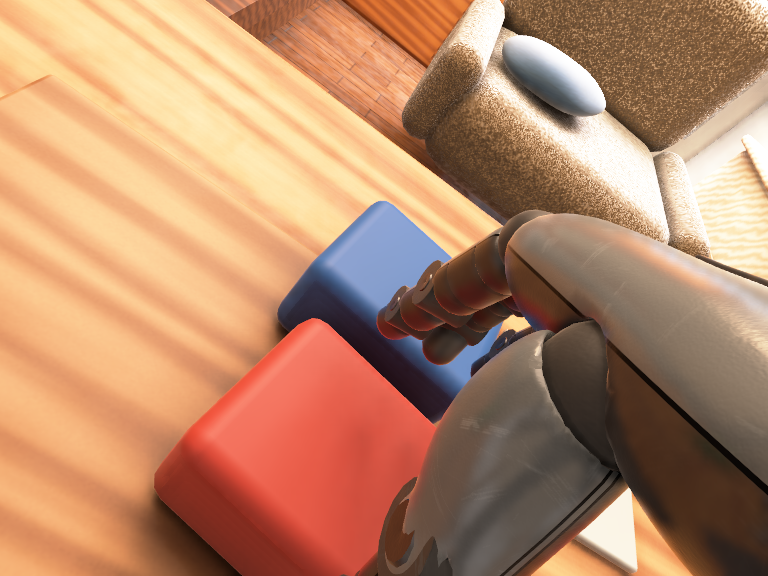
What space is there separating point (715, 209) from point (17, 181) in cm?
223.4

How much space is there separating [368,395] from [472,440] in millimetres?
145

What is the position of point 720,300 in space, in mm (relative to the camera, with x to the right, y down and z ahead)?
(46, 2, 71)

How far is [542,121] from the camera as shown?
1.52 m

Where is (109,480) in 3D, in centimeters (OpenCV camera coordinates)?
(-11.2, 7.8, 21.3)

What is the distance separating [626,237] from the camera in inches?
3.88

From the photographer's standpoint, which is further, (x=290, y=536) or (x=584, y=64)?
(x=584, y=64)

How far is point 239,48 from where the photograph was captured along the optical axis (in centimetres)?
42.9

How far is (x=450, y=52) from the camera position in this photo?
1.41m

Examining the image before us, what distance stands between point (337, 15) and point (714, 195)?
1.80 meters

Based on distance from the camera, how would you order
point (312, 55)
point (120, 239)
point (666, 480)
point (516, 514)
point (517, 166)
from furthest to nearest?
point (312, 55)
point (517, 166)
point (120, 239)
point (516, 514)
point (666, 480)

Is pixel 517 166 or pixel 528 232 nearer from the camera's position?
pixel 528 232

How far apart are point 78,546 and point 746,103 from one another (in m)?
4.00

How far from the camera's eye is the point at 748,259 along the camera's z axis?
1.68 metres

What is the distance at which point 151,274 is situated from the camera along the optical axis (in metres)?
0.27

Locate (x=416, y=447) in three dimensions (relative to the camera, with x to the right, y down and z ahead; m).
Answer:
(0.014, 0.070, 0.229)

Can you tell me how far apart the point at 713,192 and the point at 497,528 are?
2.35m

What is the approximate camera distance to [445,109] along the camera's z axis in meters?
1.49

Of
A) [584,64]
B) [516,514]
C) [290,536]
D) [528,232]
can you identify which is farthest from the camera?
[584,64]

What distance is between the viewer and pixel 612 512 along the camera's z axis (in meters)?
0.36

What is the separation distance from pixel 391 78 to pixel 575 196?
1.22 m

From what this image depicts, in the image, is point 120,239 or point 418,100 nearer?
point 120,239

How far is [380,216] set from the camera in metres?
0.30
